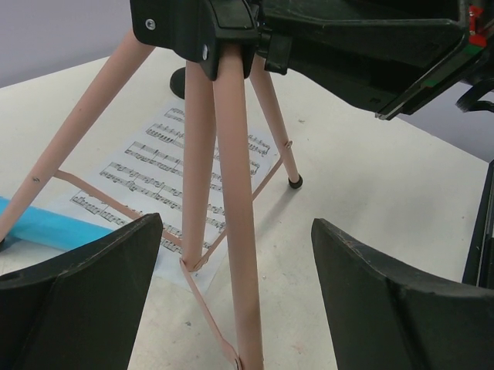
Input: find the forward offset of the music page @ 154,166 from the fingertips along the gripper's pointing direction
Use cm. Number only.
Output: 20.5
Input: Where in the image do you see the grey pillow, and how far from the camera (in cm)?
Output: Not in frame
